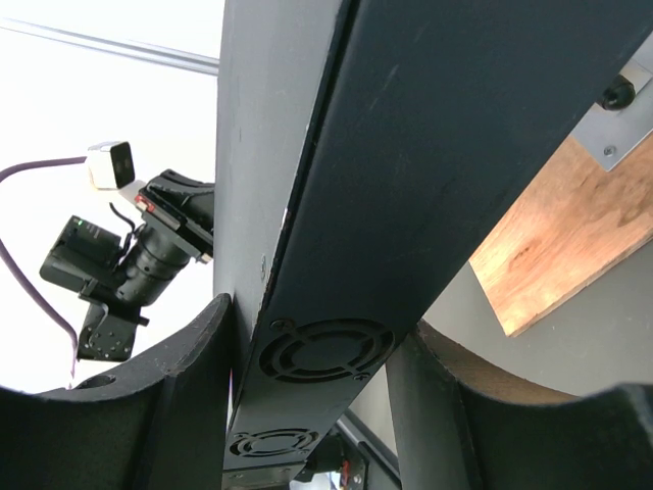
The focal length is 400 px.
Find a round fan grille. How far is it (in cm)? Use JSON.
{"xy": [322, 351], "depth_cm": 10.8}
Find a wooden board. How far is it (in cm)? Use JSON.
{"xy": [582, 216], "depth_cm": 34.0}
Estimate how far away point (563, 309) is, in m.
0.360
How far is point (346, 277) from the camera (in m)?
0.084
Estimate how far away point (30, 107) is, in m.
0.800
